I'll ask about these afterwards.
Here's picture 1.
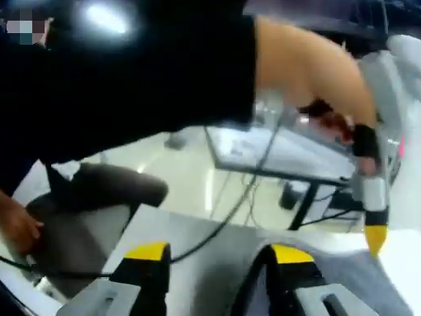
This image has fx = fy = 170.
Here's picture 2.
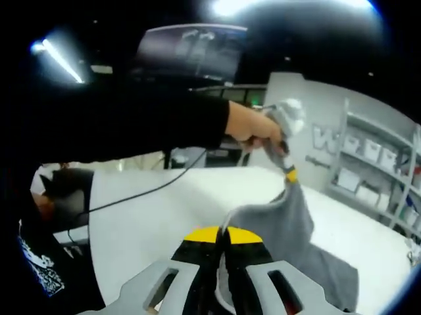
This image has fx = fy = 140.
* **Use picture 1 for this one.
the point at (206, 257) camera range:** 0.19 m
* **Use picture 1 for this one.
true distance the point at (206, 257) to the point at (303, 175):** 0.17 m
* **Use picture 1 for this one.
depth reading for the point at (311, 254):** 0.22 m
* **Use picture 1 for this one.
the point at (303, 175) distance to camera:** 0.22 m
